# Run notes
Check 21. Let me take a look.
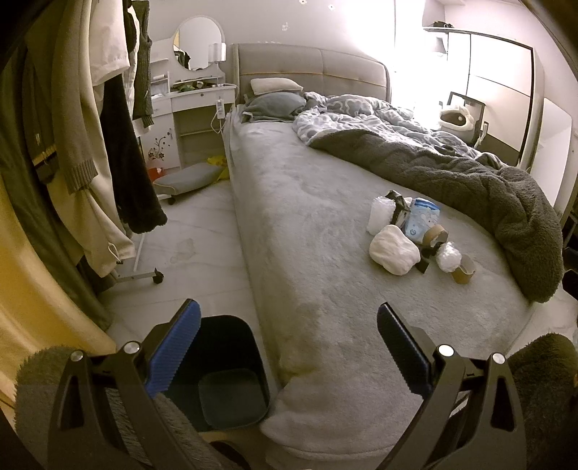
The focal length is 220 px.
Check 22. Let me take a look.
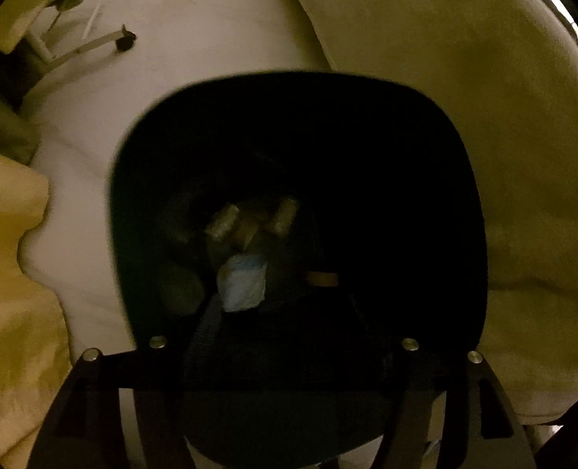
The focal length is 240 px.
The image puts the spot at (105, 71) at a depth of 304 millimeters.
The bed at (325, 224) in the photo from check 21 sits 374 millimeters from the camera.
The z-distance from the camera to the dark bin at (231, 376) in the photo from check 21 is 519 millimeters.
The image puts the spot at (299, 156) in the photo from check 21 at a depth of 641 millimeters.
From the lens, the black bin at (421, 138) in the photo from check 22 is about 162 millimeters away.
